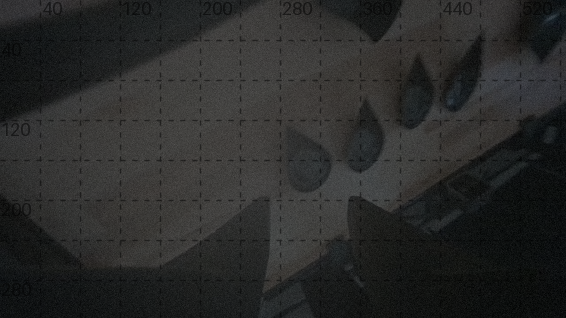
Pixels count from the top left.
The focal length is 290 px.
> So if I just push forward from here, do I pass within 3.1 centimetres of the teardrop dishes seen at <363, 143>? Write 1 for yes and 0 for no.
0
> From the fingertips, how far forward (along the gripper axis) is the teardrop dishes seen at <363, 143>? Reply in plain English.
Something like 19.3 centimetres.
